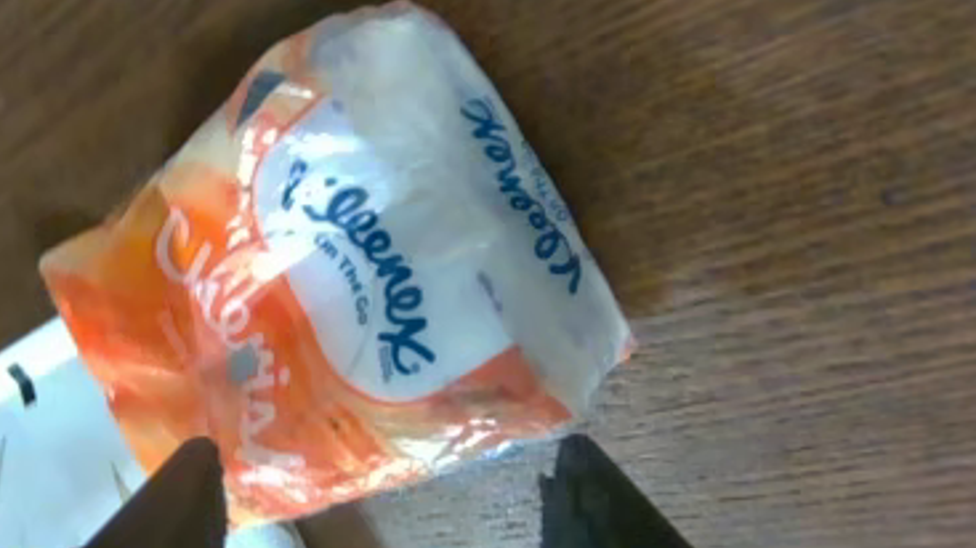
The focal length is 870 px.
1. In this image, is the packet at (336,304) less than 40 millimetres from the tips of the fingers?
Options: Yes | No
Yes
